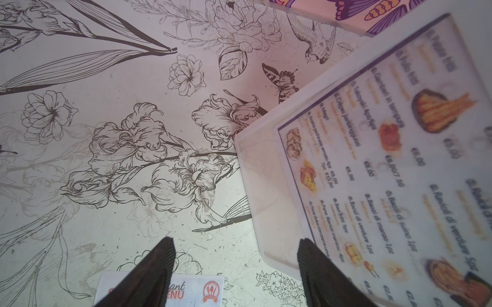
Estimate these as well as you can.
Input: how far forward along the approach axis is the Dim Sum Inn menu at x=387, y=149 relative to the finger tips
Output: That'd be 30 millimeters.
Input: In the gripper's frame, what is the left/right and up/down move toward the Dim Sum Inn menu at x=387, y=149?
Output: Go 90 millimeters right and 42 millimeters up.
